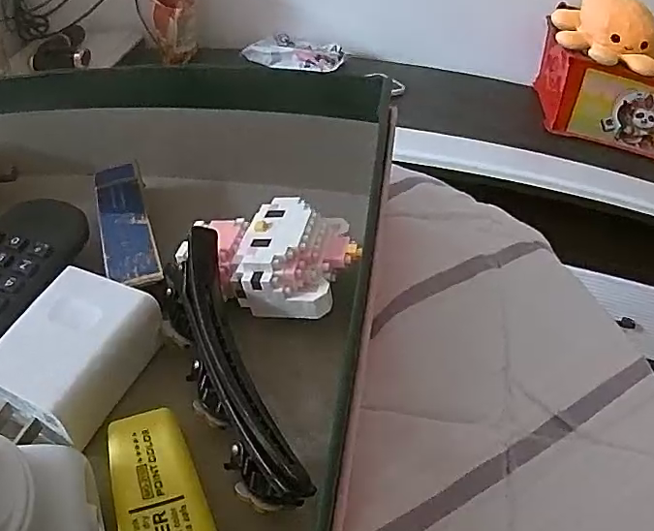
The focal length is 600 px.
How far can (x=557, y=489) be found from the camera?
154mm

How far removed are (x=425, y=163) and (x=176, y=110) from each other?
67.2cm

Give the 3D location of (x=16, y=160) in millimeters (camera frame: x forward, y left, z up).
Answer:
(252, 142, 56)

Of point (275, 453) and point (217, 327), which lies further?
point (217, 327)

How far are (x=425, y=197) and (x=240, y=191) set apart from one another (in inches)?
3.06

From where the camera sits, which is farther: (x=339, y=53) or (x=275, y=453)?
(x=339, y=53)

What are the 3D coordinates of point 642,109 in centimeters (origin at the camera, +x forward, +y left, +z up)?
(89.6, -52.6, 29.4)

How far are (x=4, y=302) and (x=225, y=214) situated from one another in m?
0.092

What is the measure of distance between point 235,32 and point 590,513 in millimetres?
1163

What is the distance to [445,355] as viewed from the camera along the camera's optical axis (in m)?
0.188

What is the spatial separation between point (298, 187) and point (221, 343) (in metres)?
0.101

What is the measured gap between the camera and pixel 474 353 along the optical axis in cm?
19.0

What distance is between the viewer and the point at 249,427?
0.146 metres

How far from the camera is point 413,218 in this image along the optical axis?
0.241 m

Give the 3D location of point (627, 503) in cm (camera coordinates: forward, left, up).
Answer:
(15.1, -9.1, -6.5)

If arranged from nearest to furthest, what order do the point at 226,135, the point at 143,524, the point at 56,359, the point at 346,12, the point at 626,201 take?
the point at 143,524 < the point at 56,359 < the point at 226,135 < the point at 626,201 < the point at 346,12

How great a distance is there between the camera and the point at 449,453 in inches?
6.35

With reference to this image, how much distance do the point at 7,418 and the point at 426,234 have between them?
0.163 meters

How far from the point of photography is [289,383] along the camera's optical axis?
0.172 m

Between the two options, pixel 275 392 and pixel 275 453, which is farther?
pixel 275 392

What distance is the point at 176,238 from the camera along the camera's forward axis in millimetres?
222

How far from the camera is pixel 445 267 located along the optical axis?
8.60 inches

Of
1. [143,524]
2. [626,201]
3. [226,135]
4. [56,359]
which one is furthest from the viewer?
[626,201]
